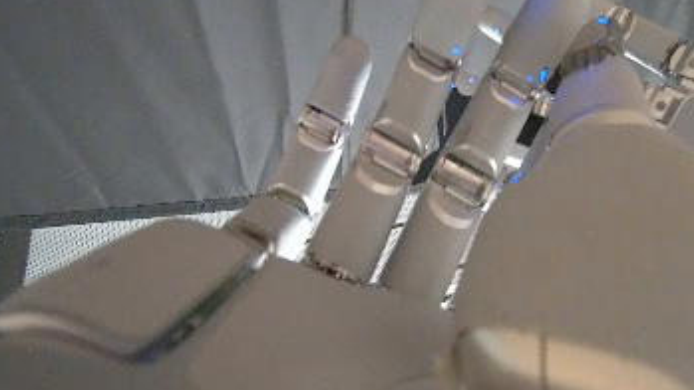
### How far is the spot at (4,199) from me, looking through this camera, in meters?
0.742 meters or so.

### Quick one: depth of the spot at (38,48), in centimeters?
The depth is 55.6 centimeters.

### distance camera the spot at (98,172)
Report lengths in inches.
I'd say 28.3 inches.

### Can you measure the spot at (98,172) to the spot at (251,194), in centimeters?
About 21.4 centimeters.

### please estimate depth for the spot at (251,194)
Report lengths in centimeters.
About 81.2 centimeters.

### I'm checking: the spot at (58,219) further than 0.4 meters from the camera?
Yes.

